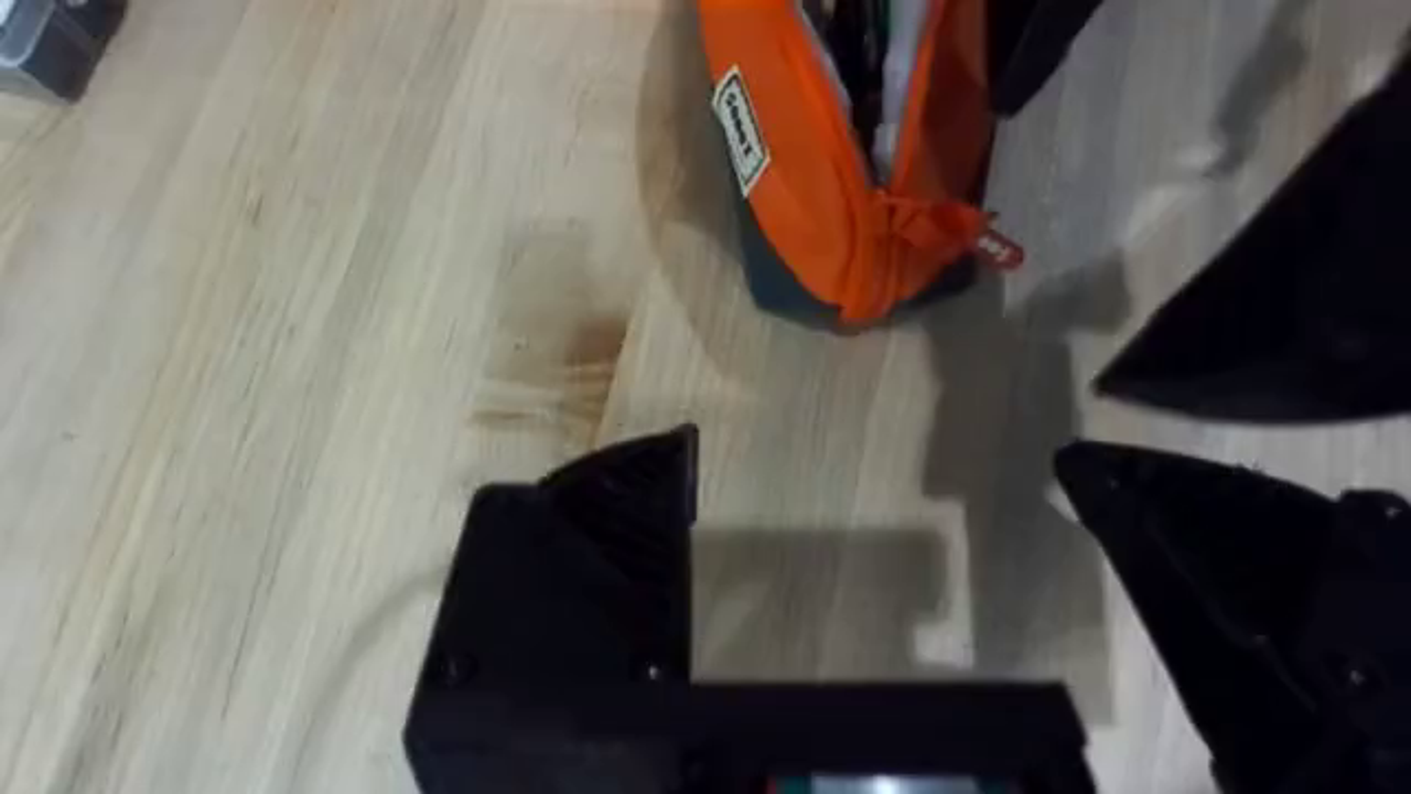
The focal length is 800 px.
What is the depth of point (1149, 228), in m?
0.300
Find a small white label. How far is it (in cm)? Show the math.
Position in the image: (733, 98)
Opposite edges: (723, 77), (758, 179)
Span in the image = sqrt((758 - 723)^2 + (179 - 77)^2) = 108 px
Physical span ≈ 3.6 cm
Depth = focal length * physical span / span in the image = 800 * 3.6 / 108 = 26.7 cm
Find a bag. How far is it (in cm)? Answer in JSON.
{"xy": [878, 135], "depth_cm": 22.4}
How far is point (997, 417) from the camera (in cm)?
28.3
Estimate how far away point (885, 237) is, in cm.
22.6
